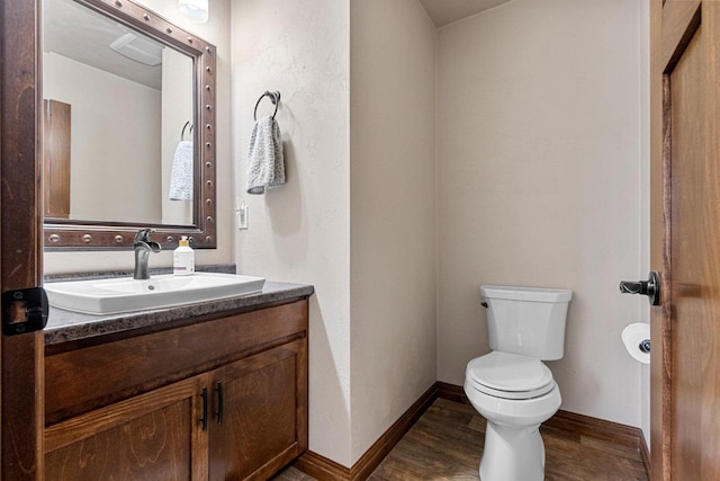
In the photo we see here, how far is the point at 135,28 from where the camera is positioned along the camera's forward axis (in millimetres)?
1541

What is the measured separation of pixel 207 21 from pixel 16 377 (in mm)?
1911

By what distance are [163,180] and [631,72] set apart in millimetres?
2347

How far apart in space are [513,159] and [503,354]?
1.09m

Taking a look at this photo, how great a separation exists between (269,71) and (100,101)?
0.73 m

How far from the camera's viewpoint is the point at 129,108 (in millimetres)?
1549

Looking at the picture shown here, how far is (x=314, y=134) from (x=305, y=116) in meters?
0.10

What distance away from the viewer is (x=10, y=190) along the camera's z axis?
1.41 feet

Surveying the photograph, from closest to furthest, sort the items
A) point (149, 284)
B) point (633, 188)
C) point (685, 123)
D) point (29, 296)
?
point (29, 296), point (685, 123), point (149, 284), point (633, 188)

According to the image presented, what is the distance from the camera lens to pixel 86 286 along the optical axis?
121cm

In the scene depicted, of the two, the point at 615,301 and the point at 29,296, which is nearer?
the point at 29,296

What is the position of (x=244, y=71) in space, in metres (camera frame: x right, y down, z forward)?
(-0.60, -0.88, 1.82)

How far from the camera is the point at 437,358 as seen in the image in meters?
2.27

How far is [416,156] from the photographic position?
2004 millimetres

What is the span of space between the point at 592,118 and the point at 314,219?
5.07ft

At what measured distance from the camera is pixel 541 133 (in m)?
1.96

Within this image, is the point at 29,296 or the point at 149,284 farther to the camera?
the point at 149,284

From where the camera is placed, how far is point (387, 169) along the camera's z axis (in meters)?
1.70

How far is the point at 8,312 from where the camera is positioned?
0.42 meters

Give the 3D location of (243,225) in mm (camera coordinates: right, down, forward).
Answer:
(-603, -76, 1812)

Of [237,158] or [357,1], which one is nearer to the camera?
[357,1]

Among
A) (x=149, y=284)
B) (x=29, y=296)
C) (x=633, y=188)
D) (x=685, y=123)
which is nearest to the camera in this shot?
(x=29, y=296)

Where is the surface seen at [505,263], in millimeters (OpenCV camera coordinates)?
(857, 132, 2059)
